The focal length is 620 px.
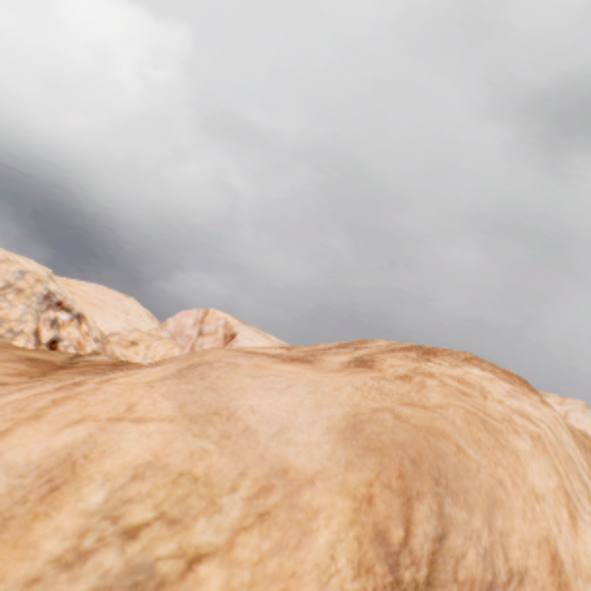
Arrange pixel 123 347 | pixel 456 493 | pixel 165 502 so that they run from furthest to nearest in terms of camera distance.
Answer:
pixel 123 347
pixel 456 493
pixel 165 502

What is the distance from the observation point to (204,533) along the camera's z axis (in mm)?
3809

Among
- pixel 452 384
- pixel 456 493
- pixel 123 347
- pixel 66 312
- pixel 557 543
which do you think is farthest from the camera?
pixel 123 347

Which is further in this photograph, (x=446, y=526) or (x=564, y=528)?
(x=564, y=528)

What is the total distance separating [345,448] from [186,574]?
4.44ft

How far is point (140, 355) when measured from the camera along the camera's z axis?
172 ft

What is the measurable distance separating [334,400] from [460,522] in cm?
134

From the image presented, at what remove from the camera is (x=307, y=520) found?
4032 mm

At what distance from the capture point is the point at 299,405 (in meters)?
4.92

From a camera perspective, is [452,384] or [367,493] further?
[452,384]

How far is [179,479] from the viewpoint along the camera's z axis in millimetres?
4073

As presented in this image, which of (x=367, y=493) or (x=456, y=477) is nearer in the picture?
(x=367, y=493)

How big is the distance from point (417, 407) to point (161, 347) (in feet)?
161

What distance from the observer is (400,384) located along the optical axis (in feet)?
18.5

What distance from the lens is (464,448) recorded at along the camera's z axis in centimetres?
505

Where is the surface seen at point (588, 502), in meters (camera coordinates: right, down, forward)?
(2.84, 2.01, 5.71)

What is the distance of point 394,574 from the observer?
405 cm

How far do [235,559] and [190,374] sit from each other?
1.91m

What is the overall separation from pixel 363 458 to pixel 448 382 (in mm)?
1759

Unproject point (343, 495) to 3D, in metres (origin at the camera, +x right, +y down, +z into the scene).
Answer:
(0.36, 1.32, 4.22)

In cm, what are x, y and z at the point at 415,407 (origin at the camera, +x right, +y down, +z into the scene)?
(107, 97, 530)

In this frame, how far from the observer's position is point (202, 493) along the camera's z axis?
4.00 metres

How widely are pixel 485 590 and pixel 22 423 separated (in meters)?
3.39
